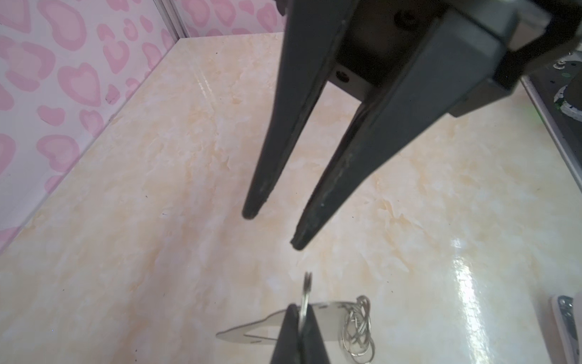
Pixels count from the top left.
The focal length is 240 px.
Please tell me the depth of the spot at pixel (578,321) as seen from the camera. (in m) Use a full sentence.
The spot at pixel (578,321) appears at a camera distance of 0.177 m.

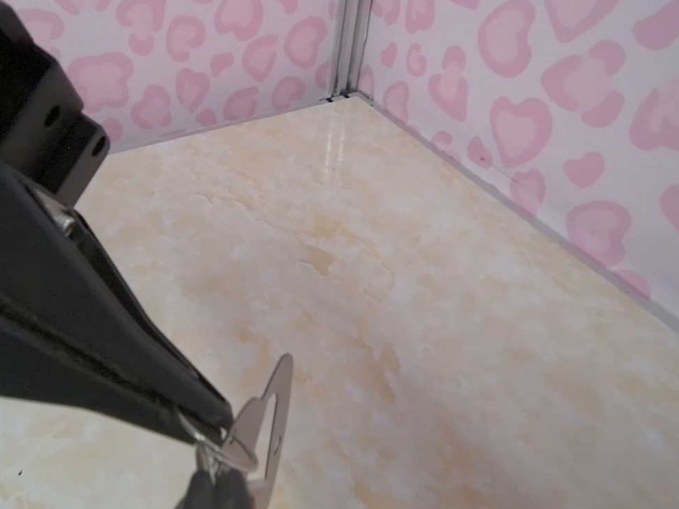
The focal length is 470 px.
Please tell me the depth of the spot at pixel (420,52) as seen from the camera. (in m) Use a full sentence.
The spot at pixel (420,52) appears at a camera distance of 0.643 m.

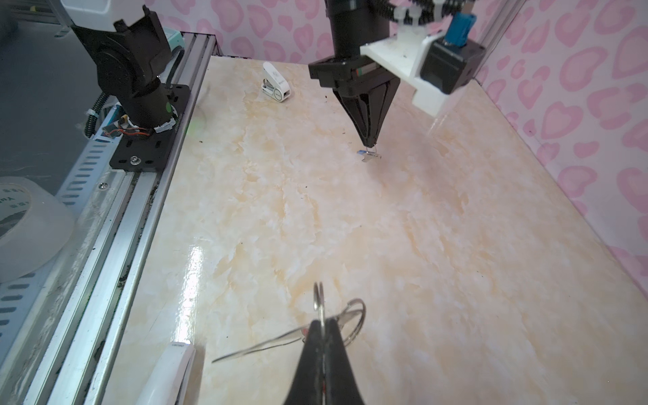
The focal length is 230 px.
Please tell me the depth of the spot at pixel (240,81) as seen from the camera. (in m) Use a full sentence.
The spot at pixel (240,81) appears at a camera distance of 0.492 m.

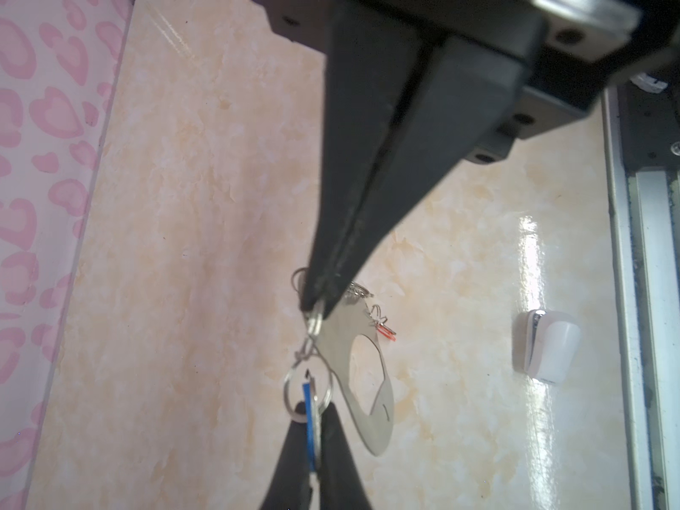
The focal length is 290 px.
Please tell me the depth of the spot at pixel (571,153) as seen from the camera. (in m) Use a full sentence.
The spot at pixel (571,153) appears at a camera distance of 0.319 m.

